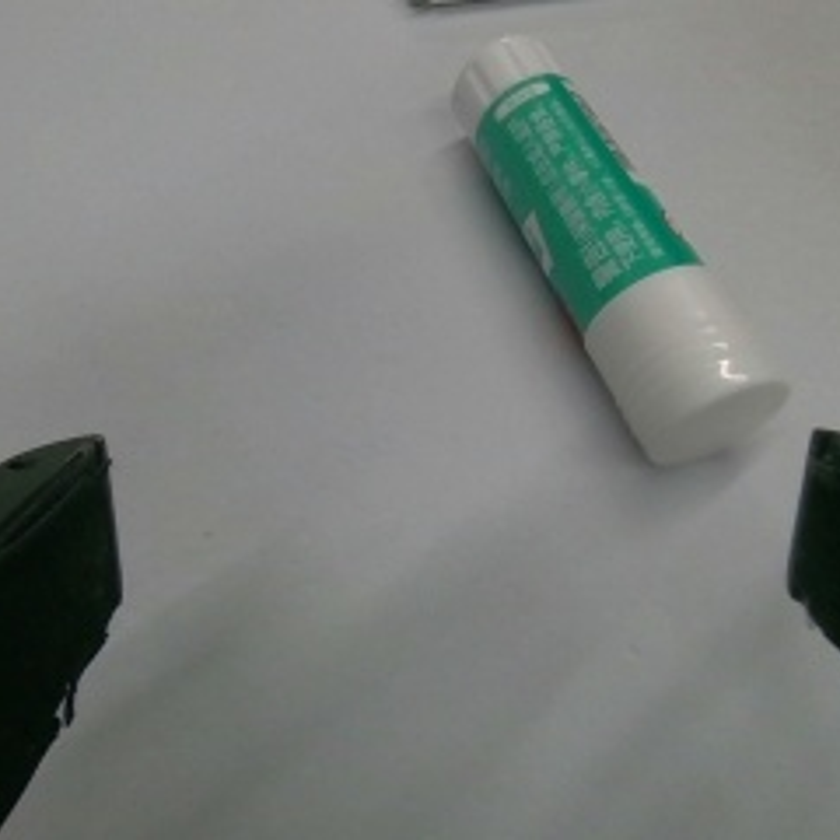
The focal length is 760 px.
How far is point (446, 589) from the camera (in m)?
0.127
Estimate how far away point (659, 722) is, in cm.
11.7
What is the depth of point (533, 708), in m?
0.117
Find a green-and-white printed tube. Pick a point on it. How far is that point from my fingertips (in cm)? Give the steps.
Where the fingertips would meet: pixel (440, 470), depth ≈ 11.4 cm
Green-and-white printed tube: pixel (698, 386), depth ≈ 12.3 cm
Ahead = object depth - fingertip depth = 12.3 - 11.4 = 0.9 cm
Right of the fingertips ≈ 4.3 cm
Down from the fingertips ≈ -1.3 cm
Distance = sqrt(ahead^2 + right^2 + down^2) = sqrt(0.9^2 + 4.3^2 + (-1.3)^2) = 4.6 cm
